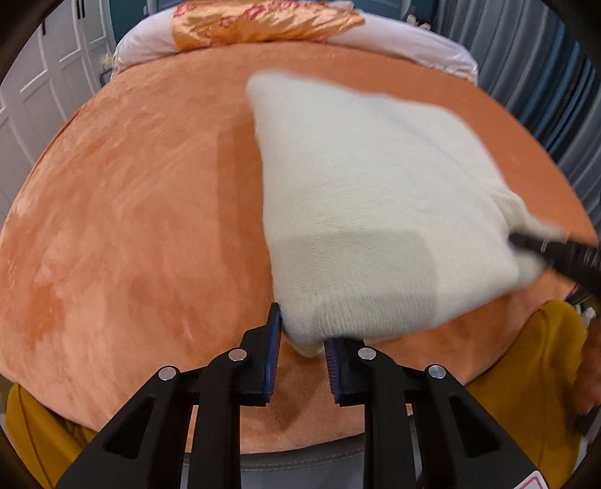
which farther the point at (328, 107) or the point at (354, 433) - the point at (328, 107)
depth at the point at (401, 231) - 10.8 centimeters
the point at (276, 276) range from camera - 11.7 centimeters
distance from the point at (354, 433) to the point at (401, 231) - 12.9 centimeters
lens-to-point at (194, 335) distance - 13.6 centimeters
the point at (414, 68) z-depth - 56.4 centimeters
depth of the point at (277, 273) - 11.6 centimeters
